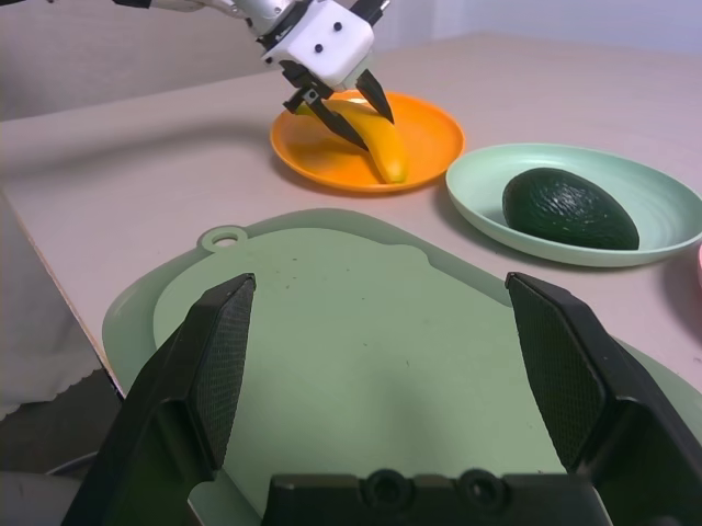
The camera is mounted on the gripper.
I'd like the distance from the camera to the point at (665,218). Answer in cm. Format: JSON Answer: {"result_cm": 32.6}
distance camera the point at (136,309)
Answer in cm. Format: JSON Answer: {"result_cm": 25.9}
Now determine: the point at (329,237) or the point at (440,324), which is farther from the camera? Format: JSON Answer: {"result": "point at (329,237)"}
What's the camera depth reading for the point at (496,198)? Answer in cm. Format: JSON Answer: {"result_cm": 36.6}
